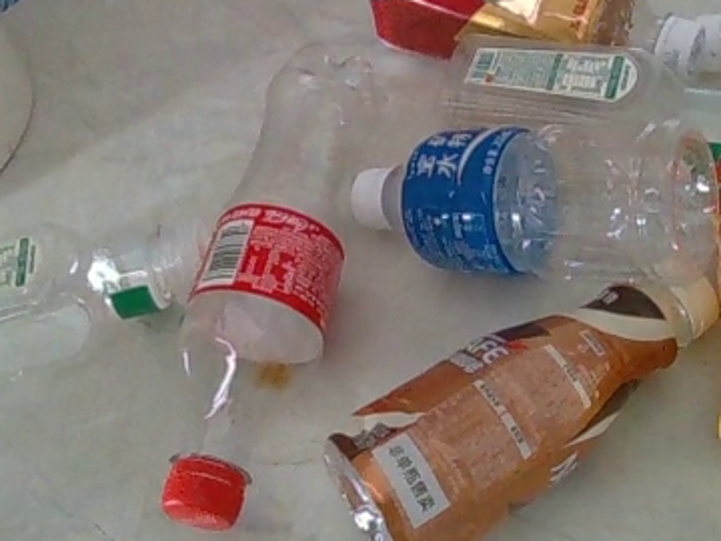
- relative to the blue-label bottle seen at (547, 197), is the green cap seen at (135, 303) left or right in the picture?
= left
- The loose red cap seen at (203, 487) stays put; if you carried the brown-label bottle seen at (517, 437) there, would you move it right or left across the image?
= left
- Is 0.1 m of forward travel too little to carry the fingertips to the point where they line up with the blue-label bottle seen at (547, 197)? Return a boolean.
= true
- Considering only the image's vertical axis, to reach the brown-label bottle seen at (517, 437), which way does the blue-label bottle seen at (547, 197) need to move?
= down
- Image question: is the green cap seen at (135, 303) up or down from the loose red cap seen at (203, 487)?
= up
